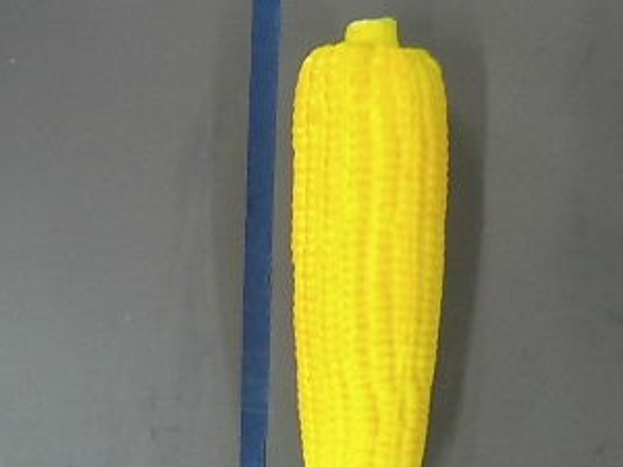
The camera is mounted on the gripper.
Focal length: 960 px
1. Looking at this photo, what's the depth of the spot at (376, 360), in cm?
30.3
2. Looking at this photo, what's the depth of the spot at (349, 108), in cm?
30.5
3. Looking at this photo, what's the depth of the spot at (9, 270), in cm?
34.9
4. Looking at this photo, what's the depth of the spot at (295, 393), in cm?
34.5
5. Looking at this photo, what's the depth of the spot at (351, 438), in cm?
30.5
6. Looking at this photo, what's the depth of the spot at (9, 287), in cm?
34.9
